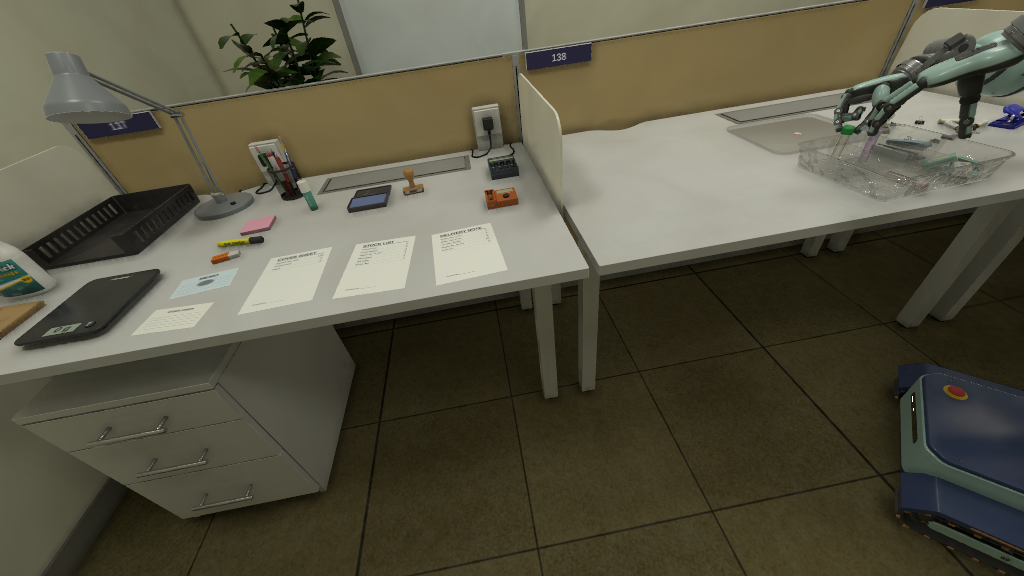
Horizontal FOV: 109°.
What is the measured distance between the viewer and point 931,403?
1009mm

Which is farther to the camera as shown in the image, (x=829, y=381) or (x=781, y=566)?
(x=829, y=381)

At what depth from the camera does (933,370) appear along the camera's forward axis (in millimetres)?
1151

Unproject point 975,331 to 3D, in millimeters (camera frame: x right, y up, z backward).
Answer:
(1742, -164, -1397)

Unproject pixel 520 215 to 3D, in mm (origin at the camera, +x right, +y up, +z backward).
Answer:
(21, 183, -937)

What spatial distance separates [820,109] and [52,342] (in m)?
2.178

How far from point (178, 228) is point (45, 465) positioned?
78.9 centimetres

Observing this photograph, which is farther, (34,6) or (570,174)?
(34,6)

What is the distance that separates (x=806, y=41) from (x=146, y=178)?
236.7 centimetres

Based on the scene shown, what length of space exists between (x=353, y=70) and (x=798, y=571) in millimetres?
2939

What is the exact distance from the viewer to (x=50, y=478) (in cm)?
109.5

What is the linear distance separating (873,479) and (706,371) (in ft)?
1.662

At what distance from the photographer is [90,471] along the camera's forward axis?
119.9cm

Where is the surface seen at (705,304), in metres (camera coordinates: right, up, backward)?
(0.867, -0.074, -1.666)

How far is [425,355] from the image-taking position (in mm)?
1620

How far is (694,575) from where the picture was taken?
0.937m

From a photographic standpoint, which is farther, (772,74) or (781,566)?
(772,74)

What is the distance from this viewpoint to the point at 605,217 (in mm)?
881

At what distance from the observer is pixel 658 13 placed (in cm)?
230.2

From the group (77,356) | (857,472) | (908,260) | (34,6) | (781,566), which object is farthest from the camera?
(908,260)

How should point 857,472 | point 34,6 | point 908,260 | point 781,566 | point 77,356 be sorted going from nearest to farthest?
point 77,356 → point 781,566 → point 857,472 → point 34,6 → point 908,260

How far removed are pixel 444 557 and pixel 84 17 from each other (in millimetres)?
2374

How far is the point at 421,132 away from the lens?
1.323 metres
